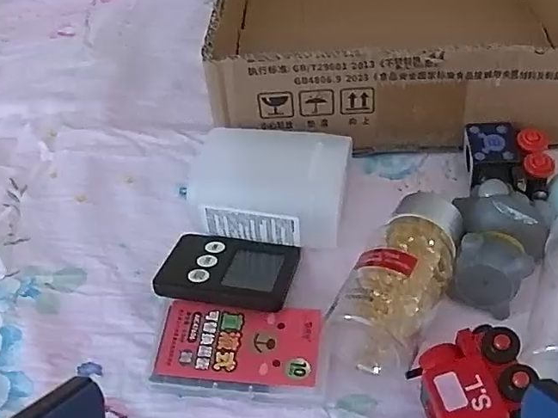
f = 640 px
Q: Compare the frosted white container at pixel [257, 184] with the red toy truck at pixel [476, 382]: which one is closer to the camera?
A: the red toy truck
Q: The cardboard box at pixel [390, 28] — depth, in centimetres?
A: 48.3cm
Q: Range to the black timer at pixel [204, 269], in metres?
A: 0.331m
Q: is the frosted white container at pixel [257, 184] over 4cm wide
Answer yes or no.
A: yes
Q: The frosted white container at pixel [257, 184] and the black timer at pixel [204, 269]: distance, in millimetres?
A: 53mm
